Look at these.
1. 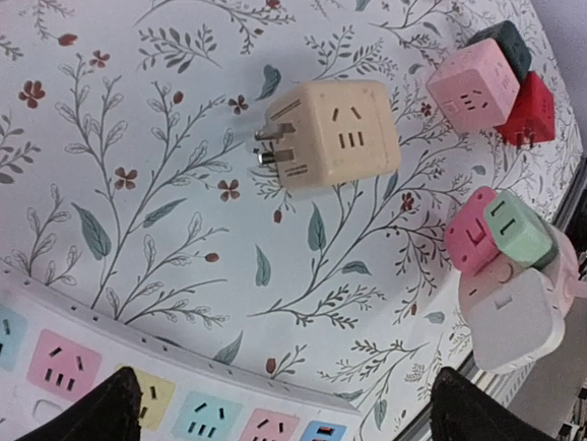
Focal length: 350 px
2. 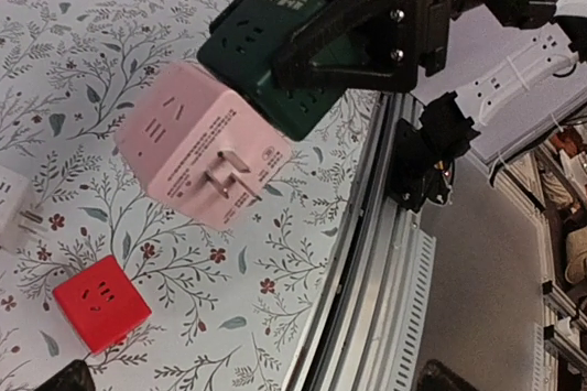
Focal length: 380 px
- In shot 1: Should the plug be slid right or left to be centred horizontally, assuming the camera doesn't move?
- Left.
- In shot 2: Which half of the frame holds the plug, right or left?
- Left.
